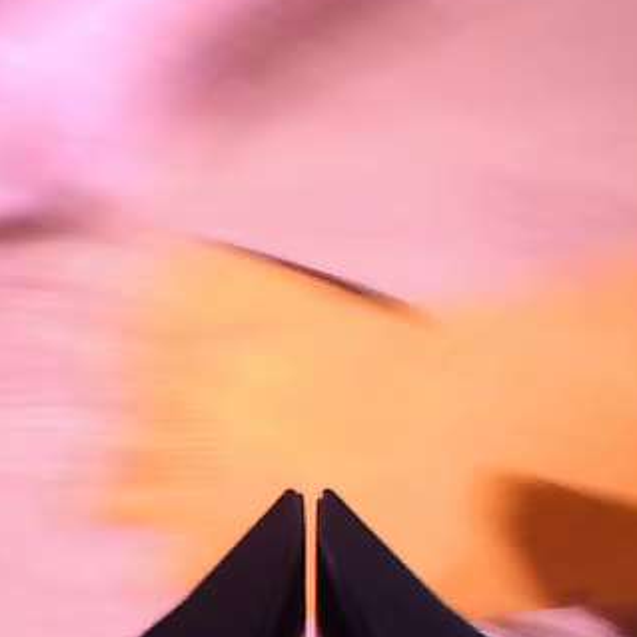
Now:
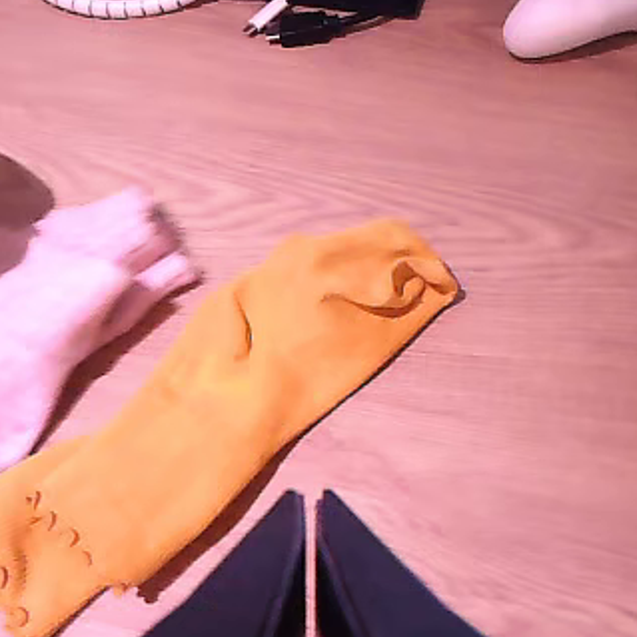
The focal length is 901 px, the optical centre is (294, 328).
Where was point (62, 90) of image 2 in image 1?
out of view
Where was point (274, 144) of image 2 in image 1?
out of view
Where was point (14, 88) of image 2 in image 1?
out of view
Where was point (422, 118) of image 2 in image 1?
out of view
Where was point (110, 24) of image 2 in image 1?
out of view
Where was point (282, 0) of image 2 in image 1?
out of view
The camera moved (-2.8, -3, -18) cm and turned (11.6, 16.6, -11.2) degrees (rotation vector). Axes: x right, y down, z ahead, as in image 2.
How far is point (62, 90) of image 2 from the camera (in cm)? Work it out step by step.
In image 1: out of view, so can't triangulate
Depth by eye ≈ 55.9 cm
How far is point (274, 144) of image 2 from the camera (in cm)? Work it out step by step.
In image 1: out of view, so can't triangulate
Depth by eye ≈ 51.7 cm
